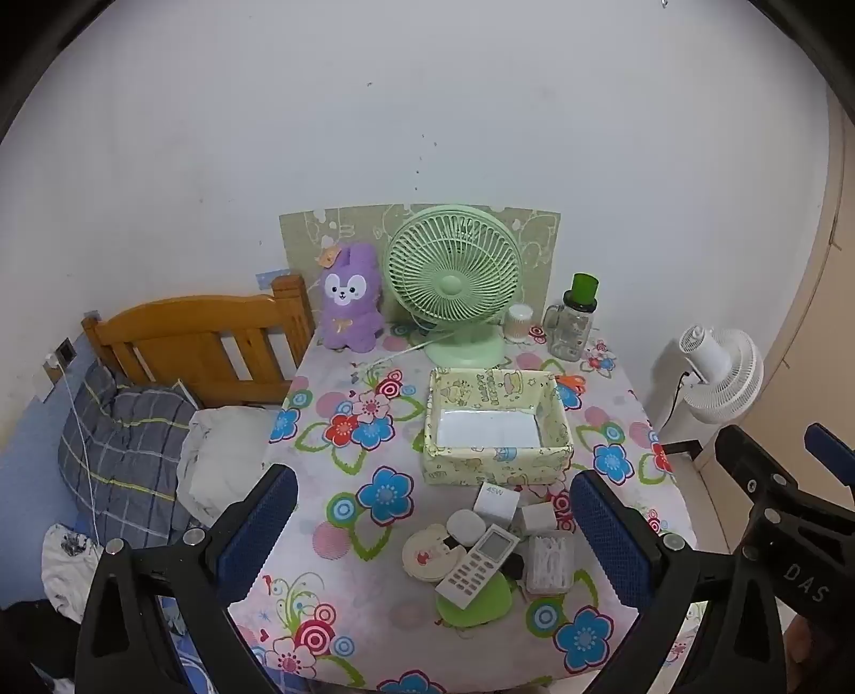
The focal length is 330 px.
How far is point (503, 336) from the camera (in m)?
0.732
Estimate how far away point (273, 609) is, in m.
0.309
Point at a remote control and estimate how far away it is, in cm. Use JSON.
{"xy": [497, 543], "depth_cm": 37.4}
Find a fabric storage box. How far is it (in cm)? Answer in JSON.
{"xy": [494, 425], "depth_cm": 53.2}
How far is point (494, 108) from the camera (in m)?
0.452
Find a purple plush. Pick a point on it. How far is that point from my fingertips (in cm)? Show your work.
Where the fingertips would meet: pixel (430, 459), depth ≈ 13.1 cm
Purple plush: pixel (351, 321), depth ≈ 64.5 cm
Forward = object depth − fingertip depth = 64.5 − 13.1 = 51.4 cm
Right of the fingertips ≈ -16.0 cm
Down from the fingertips ≈ -13.9 cm
Total distance = √(forward² + right² + down²) = √(51.4² + (-16.0)² + (-13.9)²) = 55.6 cm
